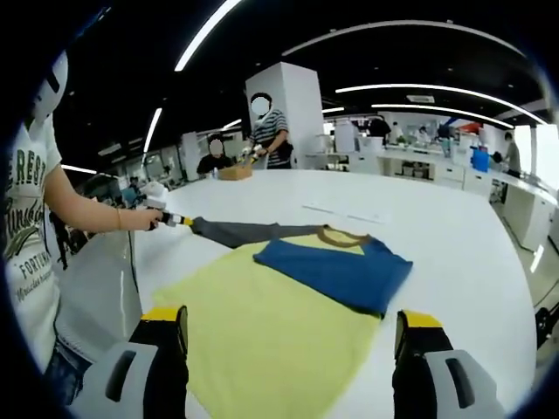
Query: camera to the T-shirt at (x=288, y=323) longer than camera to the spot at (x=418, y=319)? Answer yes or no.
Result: yes
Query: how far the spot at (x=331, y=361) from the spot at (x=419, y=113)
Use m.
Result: 7.065 meters
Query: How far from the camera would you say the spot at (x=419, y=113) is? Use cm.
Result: 417.6 centimeters
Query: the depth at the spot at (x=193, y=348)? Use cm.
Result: 19.5 centimeters
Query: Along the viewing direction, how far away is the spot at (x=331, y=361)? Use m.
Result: 0.171 meters
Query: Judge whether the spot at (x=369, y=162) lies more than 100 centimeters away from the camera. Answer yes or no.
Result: yes
